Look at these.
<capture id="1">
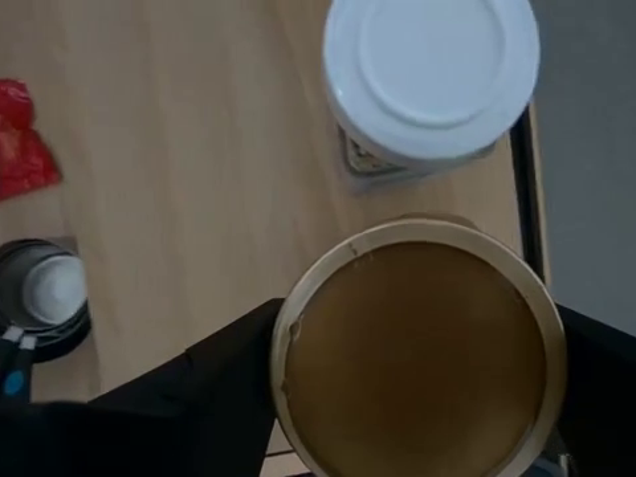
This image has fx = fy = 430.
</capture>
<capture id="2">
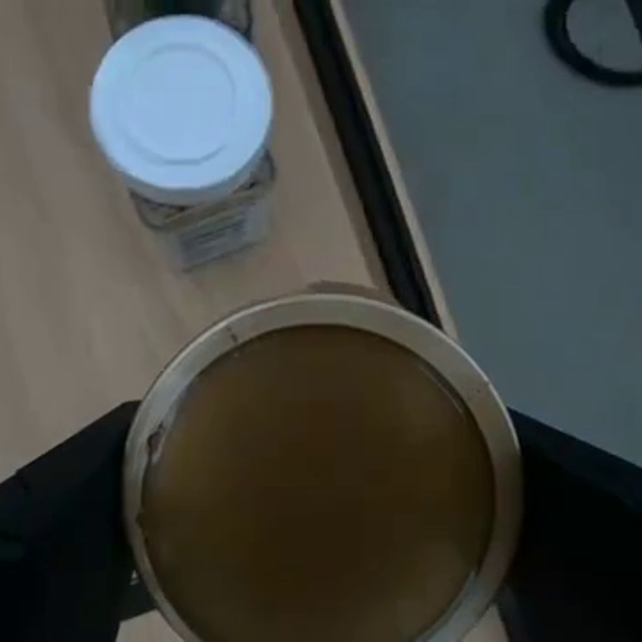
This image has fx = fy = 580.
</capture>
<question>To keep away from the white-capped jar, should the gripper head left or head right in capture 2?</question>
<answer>right</answer>
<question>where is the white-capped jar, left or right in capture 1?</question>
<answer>right</answer>
